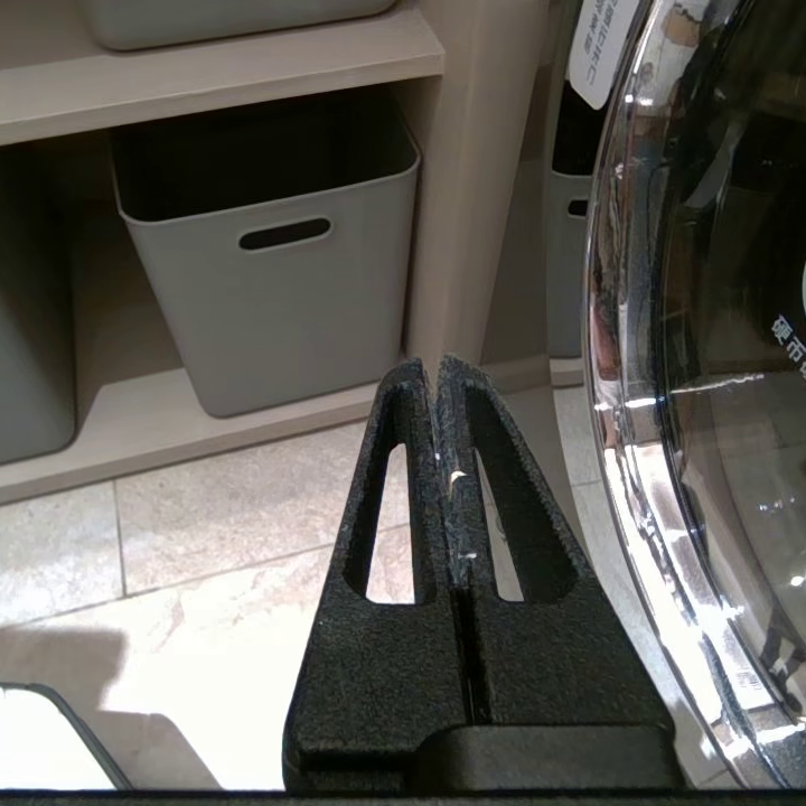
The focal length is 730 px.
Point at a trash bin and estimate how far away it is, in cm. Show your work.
Pixel: (233, 231)
Endpoints: (148, 275), (410, 232)
Size in pixels = √((410 - 148)² + (275 - 232)²) = 266 px
True size ≈ 22.7 cm
Depth = focal length × true size / size in pixels = 730 × 22.7 / 266 = 62.3 cm
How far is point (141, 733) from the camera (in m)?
0.654
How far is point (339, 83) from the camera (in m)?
0.509
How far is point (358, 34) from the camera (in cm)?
52.2
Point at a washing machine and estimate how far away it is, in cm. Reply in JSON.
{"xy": [796, 231], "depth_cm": 24.7}
